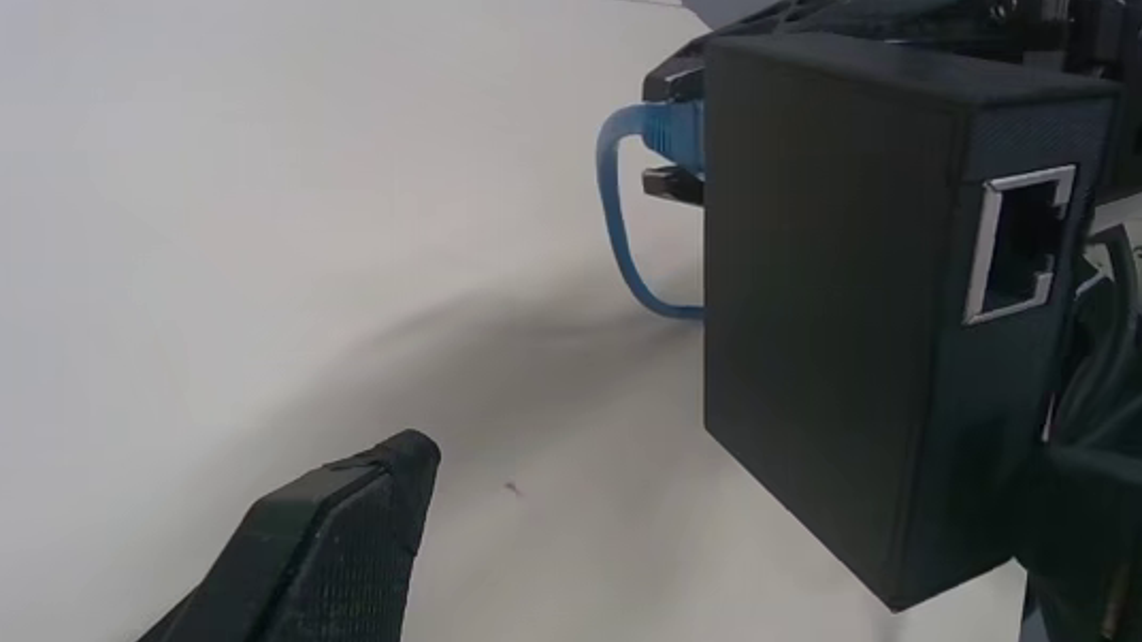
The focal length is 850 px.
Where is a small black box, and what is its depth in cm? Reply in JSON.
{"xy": [900, 199], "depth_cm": 8.9}
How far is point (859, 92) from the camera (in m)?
0.091
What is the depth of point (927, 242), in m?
0.087
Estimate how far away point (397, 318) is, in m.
0.225
